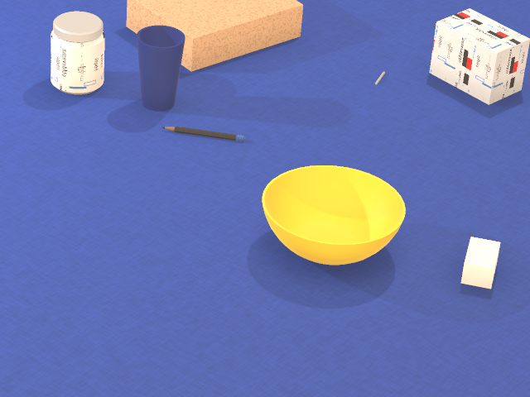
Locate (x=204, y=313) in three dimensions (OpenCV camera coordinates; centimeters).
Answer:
(-6.9, 13.3, 204.0)

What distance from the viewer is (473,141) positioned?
2410 mm

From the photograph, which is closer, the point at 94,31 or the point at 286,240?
the point at 286,240

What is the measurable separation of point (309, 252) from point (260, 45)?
1.878ft

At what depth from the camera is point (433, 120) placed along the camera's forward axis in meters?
2.449

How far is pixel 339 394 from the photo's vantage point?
1.935m

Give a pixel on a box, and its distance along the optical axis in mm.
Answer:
[479,55], 2477 mm

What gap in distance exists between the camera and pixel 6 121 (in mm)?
2366

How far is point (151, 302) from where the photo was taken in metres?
2.051

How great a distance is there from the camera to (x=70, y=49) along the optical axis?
2.393 metres

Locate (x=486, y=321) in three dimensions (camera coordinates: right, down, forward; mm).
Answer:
(259, 144, 2066)

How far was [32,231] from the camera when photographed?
215.3cm

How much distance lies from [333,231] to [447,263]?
14.7cm

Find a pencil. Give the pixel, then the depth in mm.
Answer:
(205, 133), 2365 mm

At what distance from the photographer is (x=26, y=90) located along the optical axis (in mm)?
2438

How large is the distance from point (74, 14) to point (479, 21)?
0.575 m

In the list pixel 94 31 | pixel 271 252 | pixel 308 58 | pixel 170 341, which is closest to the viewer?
pixel 170 341

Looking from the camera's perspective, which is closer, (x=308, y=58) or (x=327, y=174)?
(x=327, y=174)

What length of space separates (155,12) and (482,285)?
70.2 cm
